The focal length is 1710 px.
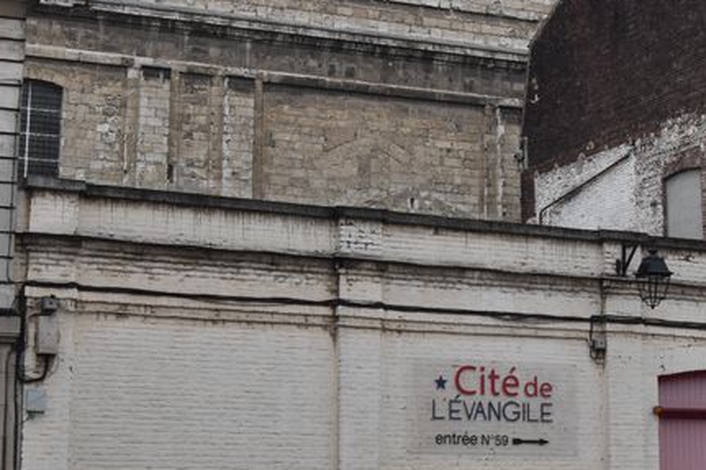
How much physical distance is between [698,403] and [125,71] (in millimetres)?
13680

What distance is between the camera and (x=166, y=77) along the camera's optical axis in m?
30.7

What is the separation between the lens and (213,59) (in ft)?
102

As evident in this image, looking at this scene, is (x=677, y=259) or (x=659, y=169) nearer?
(x=677, y=259)

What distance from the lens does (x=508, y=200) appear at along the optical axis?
107 feet

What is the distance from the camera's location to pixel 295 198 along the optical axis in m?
31.1

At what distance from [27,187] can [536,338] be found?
6.09m

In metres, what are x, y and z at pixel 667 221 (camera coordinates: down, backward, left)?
(-0.20, -25.53, -4.74)

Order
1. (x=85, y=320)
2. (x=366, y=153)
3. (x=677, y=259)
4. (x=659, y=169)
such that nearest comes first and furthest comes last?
(x=85, y=320) < (x=677, y=259) < (x=659, y=169) < (x=366, y=153)

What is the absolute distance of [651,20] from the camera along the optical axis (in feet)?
85.7

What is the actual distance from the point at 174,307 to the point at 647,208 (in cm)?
1025

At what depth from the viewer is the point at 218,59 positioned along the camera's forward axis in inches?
1221

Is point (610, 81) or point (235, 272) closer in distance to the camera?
point (235, 272)

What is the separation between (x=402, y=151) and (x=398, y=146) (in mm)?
111

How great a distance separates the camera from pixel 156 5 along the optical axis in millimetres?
30804

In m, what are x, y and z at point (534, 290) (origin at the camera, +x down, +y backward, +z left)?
(0.65, -19.79, -2.11)

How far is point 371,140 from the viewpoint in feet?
105

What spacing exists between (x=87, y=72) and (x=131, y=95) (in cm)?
86

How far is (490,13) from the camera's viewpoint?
109ft

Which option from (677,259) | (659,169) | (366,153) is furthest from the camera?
(366,153)

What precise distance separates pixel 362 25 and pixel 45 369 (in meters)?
16.1

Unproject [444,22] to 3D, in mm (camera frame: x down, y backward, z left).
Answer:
(-4099, -32779, -1764)

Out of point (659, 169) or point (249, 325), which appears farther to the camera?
point (659, 169)
